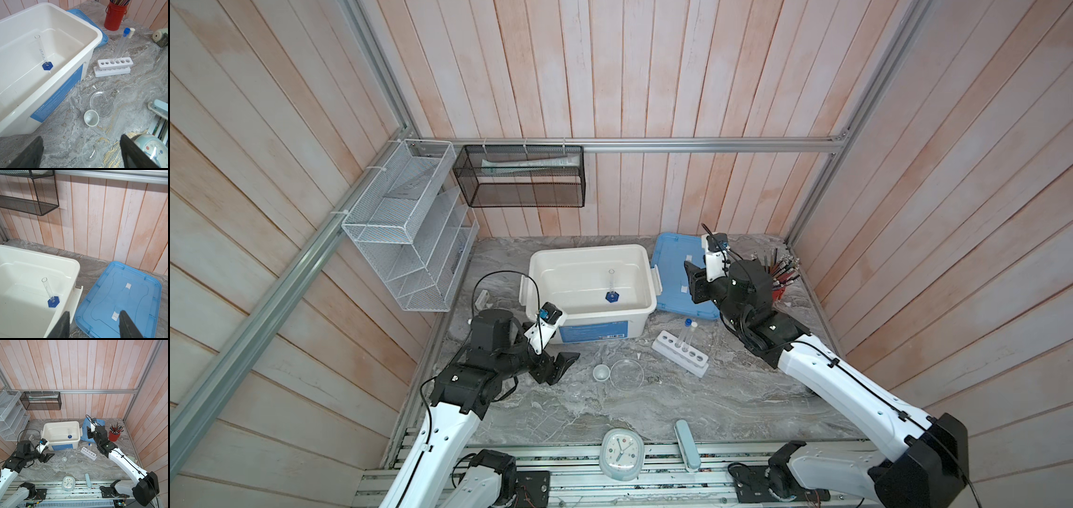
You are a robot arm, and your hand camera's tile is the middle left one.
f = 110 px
Query: Determine how far the end effector tips are from the blue lid at pixel 131,298.
Result: 15.1 inches
